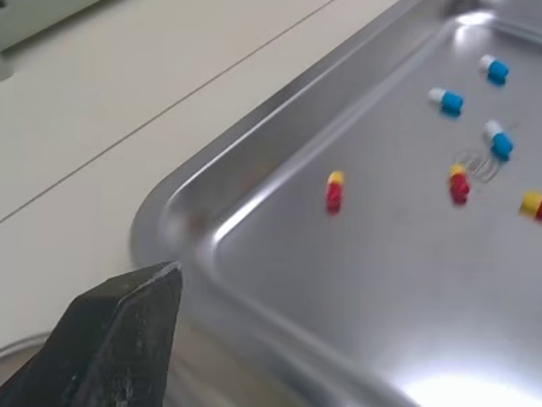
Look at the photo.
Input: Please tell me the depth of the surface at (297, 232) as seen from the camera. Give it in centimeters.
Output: 24.4 centimeters
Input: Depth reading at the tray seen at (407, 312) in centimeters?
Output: 20.9 centimeters
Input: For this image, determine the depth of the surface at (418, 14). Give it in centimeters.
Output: 32.9 centimeters
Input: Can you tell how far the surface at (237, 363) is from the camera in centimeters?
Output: 17.9 centimeters
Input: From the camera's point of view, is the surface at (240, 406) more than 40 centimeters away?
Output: no
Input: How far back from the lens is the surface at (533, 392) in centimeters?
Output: 18.0 centimeters
